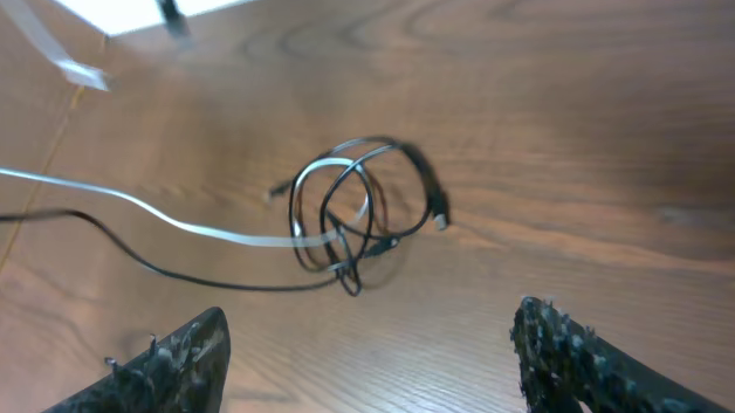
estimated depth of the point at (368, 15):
0.48 m
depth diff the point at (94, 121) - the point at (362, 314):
0.41 m
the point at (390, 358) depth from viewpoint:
0.34 m
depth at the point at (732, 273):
0.25 m
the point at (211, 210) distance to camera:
0.51 m
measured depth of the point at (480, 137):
0.36 m
